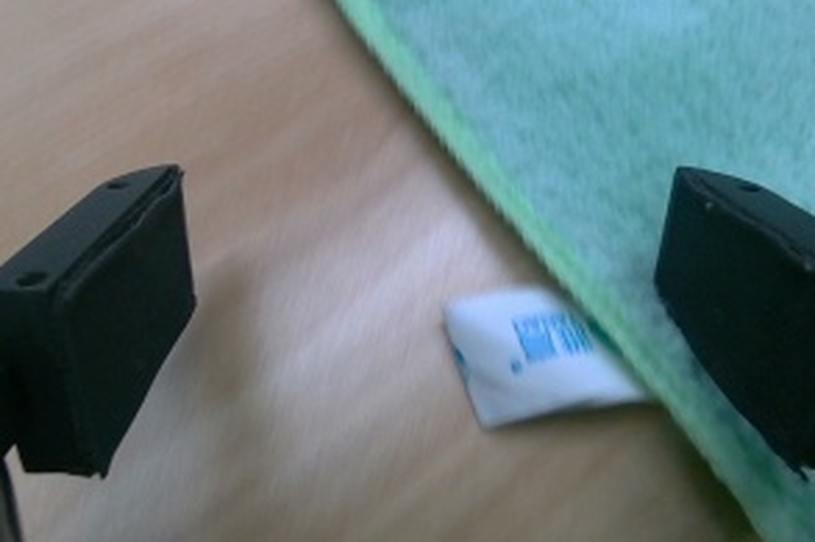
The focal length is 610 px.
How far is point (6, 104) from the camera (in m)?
0.130
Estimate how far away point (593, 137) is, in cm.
10.3
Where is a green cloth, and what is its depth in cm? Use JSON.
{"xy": [621, 26], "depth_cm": 11.4}
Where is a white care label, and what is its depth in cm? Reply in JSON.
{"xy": [541, 368], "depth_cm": 9.2}
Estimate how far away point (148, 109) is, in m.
0.128
